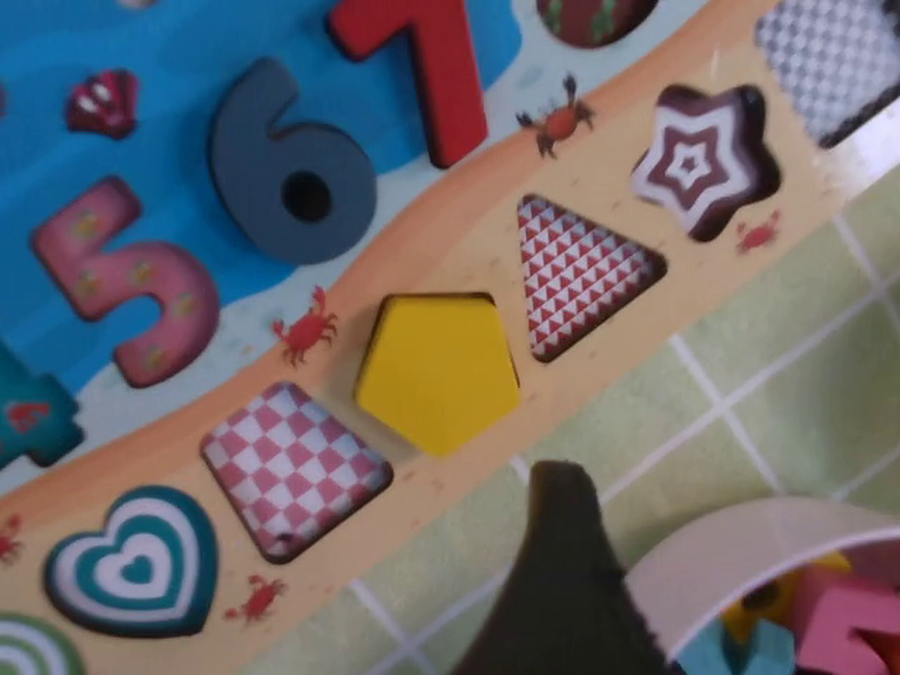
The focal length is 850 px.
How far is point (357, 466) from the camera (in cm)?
18.9
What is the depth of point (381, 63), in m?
0.17
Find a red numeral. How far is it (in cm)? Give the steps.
Pixel: (99, 280)
Edges: (76, 200), (191, 360)
Size in pixels = √((191 - 76)² + (360 - 200)²) = 197 px
Actual size ≈ 3.7 cm
Distance = focal length × actual size / size in pixels = 850 × 3.7 / 197 = 16.0 cm
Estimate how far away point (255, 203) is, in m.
0.16
